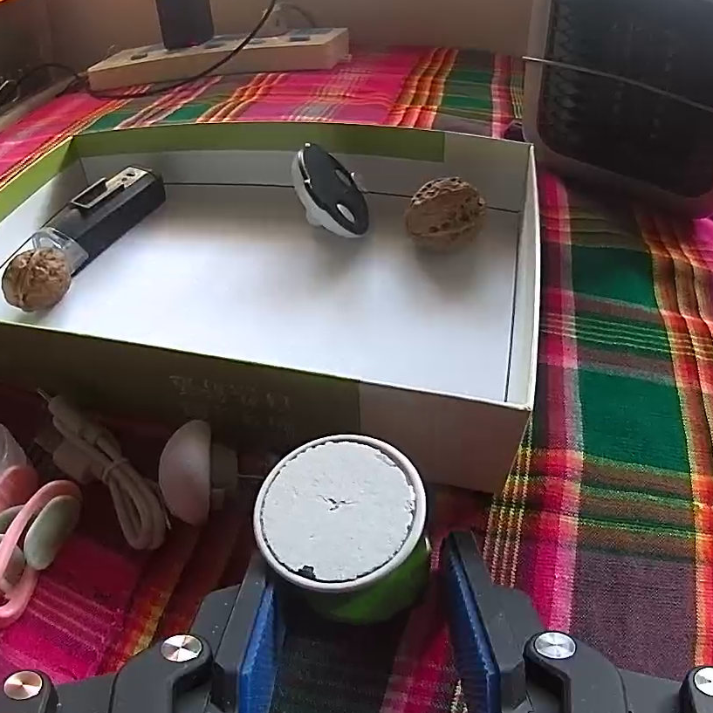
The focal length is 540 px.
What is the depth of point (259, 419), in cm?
13.5
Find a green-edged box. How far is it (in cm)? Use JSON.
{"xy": [207, 384], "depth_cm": 12.9}
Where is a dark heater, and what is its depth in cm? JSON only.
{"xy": [644, 78], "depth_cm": 18.3}
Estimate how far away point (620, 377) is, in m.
0.16
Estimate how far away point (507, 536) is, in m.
0.13
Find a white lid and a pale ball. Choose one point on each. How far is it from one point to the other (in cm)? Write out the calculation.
White lid: pixel (338, 515), depth: about 10.3 cm
Pale ball: pixel (186, 469), depth: about 12.1 cm
Difference in the image plane: about 3.7 cm
Depth difference = 12.1 - 10.3 = 1.8 cm
Straight-line distance = sqrt(difference in the image plane^2 + depth difference^2) = sqrt(3.7^2 + 1.8^2) = 4.1 cm
